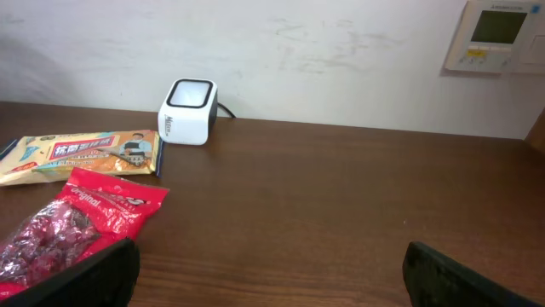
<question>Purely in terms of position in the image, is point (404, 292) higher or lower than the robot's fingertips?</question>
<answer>Lower.</answer>
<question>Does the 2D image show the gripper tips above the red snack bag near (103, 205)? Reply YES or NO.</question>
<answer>NO.</answer>
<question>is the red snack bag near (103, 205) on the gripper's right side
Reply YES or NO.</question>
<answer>NO</answer>
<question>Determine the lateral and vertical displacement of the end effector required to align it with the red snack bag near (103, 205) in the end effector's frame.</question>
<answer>6.9 inches left / 3.9 inches down.</answer>
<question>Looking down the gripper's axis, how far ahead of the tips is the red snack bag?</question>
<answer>6.5 inches forward.</answer>
